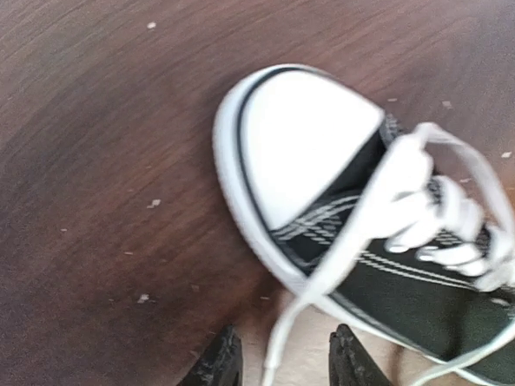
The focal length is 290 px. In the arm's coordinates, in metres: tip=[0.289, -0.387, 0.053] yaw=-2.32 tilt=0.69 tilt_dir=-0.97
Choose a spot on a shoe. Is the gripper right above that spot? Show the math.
Shoe: pixel (340, 201)
Going straight down, the gripper lands at: (270, 315)
Offset right in the image ≈ 0.020 m
Offset up in the image ≈ 0.050 m
Image right, in the arm's axes = (cos(yaw), sin(yaw)) = (cos(-2.32), sin(-2.32)) = (-0.681, -0.732)
Image up, in the arm's axes = (-sin(yaw), cos(yaw)) = (0.732, -0.681)
Move = offset right × image right + offset up × image up = 0.020 × (-0.681, -0.732) + 0.050 × (0.732, -0.681) = (0.023, -0.049) m
New position = tip + move = (0.289, -0.387) + (0.023, -0.049) = (0.312, -0.436) m
Length of the move = √(0.023² + (-0.049)²) = 0.054 m
Lined up (within 0.02 m)? 0.054 ≥ 0.02, so no
